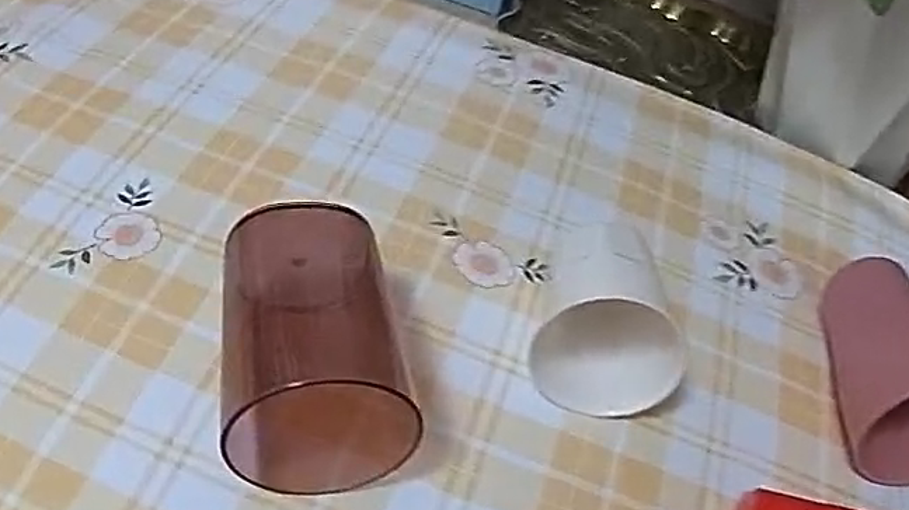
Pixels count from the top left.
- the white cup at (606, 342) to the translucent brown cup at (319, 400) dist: 0.129 metres
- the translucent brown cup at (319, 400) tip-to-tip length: 0.109 metres
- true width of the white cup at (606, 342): 0.059 metres
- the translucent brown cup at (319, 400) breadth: 0.061 metres
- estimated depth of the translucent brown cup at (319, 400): 0.292 metres
